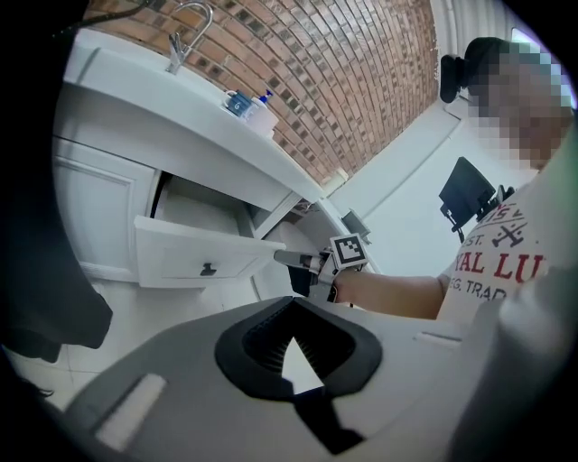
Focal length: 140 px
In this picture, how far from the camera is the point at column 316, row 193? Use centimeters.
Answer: 35.2
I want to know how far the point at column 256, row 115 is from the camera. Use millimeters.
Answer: 385
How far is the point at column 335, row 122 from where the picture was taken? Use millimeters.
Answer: 750
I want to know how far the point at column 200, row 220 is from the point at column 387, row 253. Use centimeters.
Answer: 127.8
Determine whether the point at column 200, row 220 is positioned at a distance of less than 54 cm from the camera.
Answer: Yes
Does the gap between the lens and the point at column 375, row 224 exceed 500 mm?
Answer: Yes
